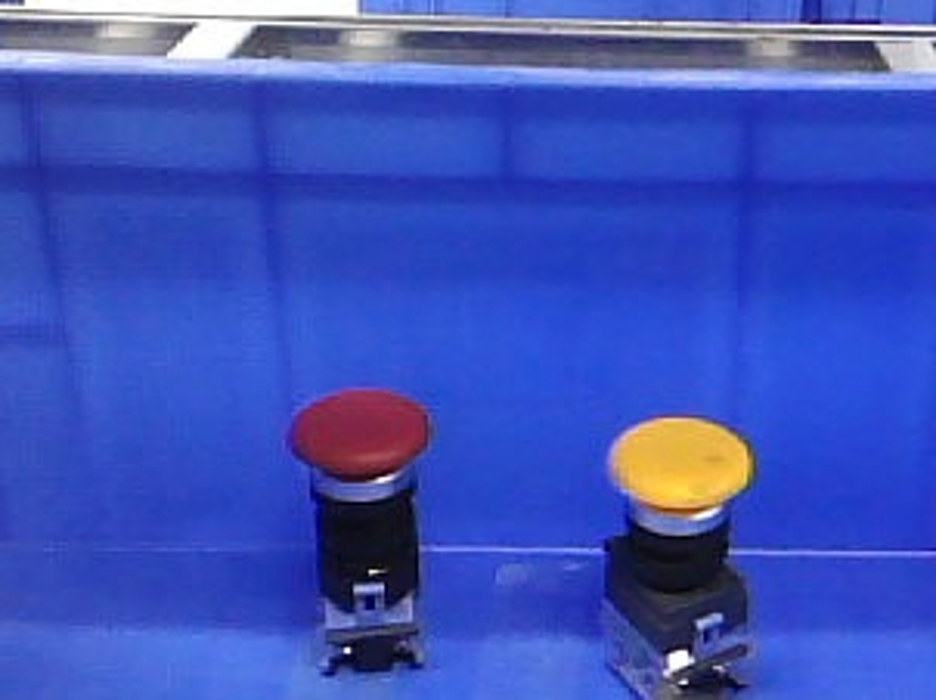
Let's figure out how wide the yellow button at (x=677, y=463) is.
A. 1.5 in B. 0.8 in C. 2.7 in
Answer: A. 1.5 in
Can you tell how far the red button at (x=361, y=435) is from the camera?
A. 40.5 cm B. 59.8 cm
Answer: A. 40.5 cm
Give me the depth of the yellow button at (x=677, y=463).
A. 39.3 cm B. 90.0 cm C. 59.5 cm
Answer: A. 39.3 cm
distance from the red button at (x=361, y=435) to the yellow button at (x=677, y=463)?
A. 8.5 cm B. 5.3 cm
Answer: A. 8.5 cm
